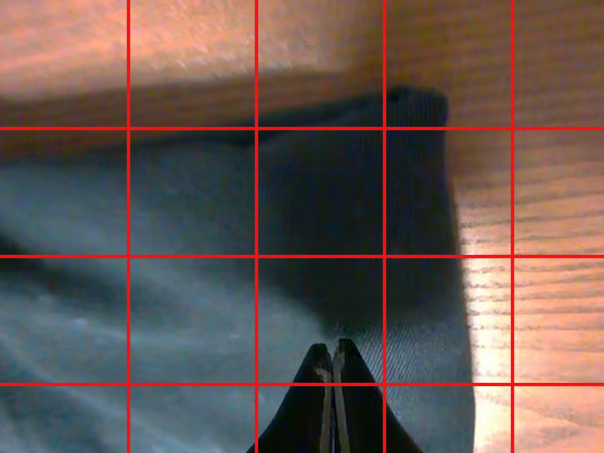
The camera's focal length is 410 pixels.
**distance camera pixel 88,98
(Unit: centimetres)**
I'd say 12.5 centimetres.

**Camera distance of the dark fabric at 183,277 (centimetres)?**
It's about 12.8 centimetres away.

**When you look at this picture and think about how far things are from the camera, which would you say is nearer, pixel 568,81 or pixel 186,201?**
The closer one is pixel 568,81.

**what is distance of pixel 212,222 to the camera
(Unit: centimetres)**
12.3 centimetres.

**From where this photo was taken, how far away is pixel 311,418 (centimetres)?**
I'd estimate 6.3 centimetres.

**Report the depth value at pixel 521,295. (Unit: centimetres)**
Looks like 11.8 centimetres.

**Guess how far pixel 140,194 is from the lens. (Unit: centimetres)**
Estimated at 12.5 centimetres.

